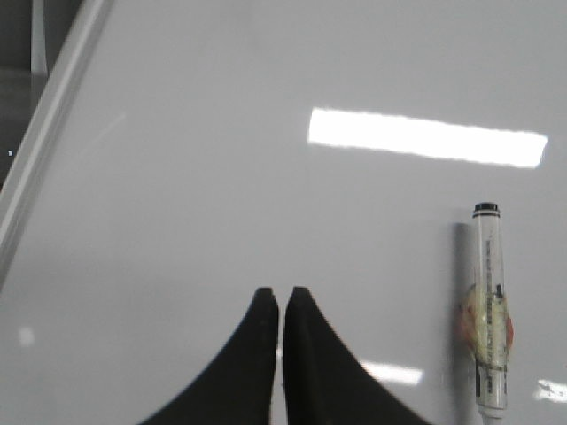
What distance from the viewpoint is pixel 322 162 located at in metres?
0.294

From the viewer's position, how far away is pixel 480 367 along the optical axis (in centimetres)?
25.1

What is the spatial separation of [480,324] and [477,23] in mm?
223

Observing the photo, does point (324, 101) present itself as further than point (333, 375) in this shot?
Yes

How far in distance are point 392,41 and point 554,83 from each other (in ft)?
0.399

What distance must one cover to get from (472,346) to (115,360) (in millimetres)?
207

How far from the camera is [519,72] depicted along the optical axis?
1.064 feet

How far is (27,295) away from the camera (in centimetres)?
25.8

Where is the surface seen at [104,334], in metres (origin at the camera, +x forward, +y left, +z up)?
(0.255, 0.104, -0.081)

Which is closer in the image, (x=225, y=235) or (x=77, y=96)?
(x=225, y=235)

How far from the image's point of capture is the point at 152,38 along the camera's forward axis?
12.37 inches

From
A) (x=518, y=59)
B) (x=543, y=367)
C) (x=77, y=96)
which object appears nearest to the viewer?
(x=543, y=367)

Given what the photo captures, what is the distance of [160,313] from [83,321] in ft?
0.143

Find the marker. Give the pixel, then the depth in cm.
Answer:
(488, 311), 25.9 cm

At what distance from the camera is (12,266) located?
0.860 ft

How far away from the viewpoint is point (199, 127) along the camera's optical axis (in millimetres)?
296

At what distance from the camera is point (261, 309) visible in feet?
0.322

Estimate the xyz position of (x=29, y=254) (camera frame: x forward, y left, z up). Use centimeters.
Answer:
(26.5, 15.3, -3.6)
